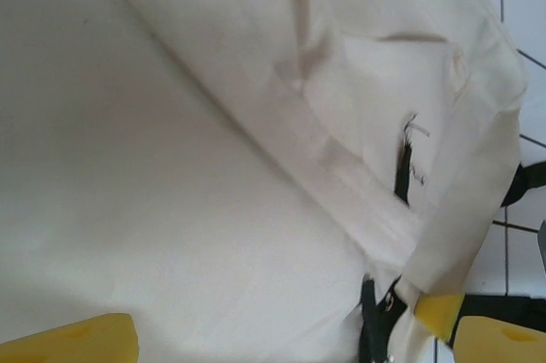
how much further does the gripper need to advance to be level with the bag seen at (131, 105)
about 106 millimetres
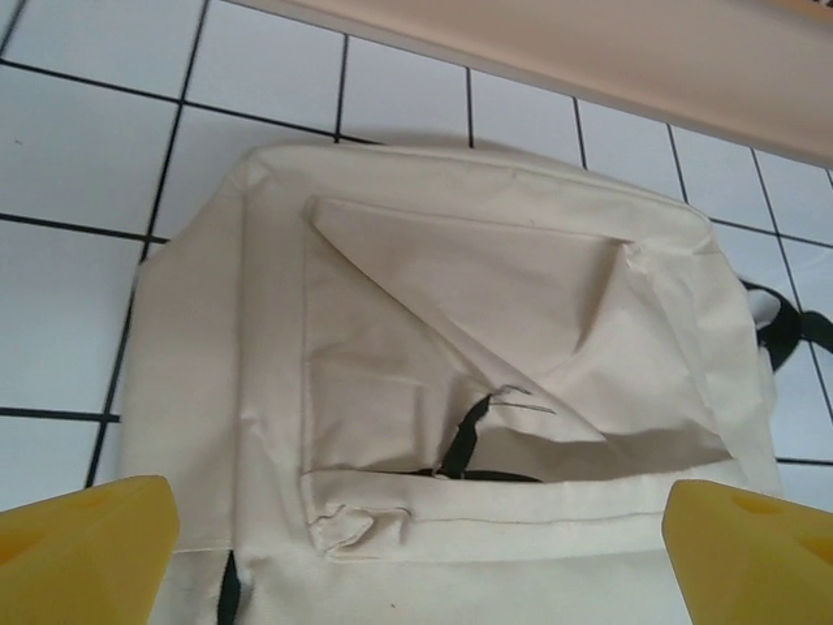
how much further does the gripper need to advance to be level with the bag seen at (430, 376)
about 132 millimetres
